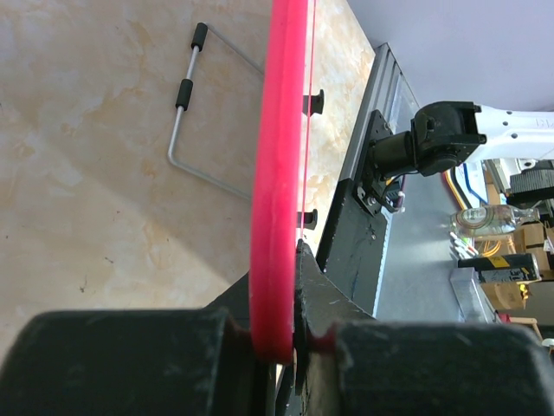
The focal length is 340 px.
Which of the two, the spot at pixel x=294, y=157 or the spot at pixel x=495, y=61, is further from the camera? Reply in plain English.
In this photo, of the spot at pixel x=294, y=157 and the spot at pixel x=495, y=61, the more distant one is the spot at pixel x=495, y=61.

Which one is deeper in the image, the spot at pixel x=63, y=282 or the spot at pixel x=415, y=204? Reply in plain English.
Depth comparison of the spot at pixel x=415, y=204 and the spot at pixel x=63, y=282: the farther is the spot at pixel x=415, y=204.

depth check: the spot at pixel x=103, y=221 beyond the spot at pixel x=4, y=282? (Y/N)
Y

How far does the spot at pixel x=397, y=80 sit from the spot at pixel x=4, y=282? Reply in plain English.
The spot at pixel x=4, y=282 and the spot at pixel x=397, y=80 are 75.0 centimeters apart.

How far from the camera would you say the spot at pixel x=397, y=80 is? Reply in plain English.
From where the picture was taken, the spot at pixel x=397, y=80 is about 72.9 centimeters away.

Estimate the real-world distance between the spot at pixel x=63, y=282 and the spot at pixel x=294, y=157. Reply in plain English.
The distance from the spot at pixel x=63, y=282 to the spot at pixel x=294, y=157 is 20.4 centimeters.

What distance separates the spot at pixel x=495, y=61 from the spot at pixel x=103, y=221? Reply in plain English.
The Euclidean distance from the spot at pixel x=495, y=61 to the spot at pixel x=103, y=221 measures 79.9 centimeters.

